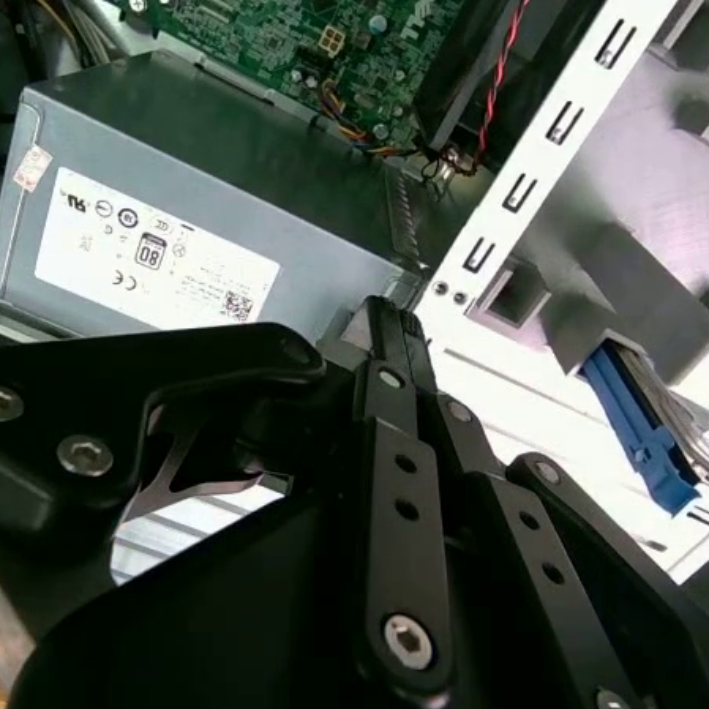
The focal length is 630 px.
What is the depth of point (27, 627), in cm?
6.5
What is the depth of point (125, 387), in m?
0.087
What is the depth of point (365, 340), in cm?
14.5
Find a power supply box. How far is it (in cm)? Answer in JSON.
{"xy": [169, 204], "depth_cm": 20.4}
